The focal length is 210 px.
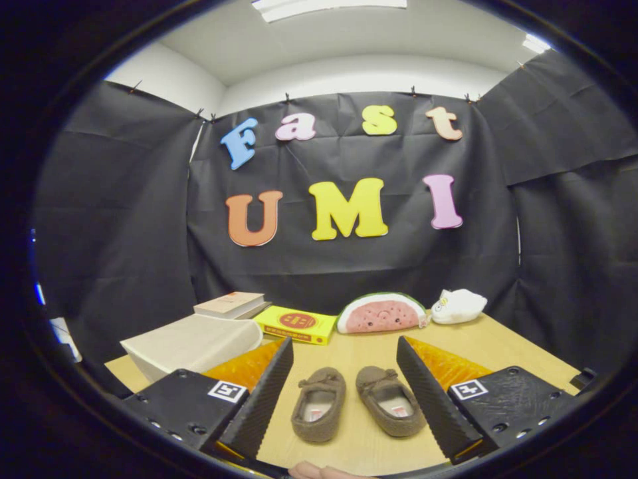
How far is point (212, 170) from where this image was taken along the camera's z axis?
1229mm

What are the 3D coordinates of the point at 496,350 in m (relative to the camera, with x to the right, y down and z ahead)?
(0.445, 0.336, 0.331)

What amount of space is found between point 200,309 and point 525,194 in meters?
1.527

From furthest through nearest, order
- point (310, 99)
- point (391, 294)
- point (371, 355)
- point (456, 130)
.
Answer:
point (310, 99)
point (456, 130)
point (391, 294)
point (371, 355)

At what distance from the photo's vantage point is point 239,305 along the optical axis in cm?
71.4

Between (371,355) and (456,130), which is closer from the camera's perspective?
(371,355)

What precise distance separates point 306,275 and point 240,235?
444 mm

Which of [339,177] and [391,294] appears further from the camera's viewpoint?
[339,177]

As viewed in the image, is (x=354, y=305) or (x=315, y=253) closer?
(x=354, y=305)

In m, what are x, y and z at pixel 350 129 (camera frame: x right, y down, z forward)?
(0.151, -0.702, 1.033)

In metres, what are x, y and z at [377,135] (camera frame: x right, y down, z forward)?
(0.296, -0.653, 1.003)

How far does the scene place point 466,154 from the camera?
856 mm

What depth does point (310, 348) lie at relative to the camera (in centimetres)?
56.2

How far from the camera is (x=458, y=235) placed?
892 mm

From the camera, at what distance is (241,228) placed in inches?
44.54

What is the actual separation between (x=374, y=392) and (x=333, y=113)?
140.0 cm

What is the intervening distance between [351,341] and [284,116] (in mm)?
1407

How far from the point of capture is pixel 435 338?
0.510 metres

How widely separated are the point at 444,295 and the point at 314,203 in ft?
2.500

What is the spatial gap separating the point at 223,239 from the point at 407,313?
101.5 centimetres

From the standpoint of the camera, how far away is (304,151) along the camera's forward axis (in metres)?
1.080

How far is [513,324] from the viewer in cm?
69.9

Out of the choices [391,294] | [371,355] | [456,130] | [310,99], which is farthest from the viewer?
[310,99]
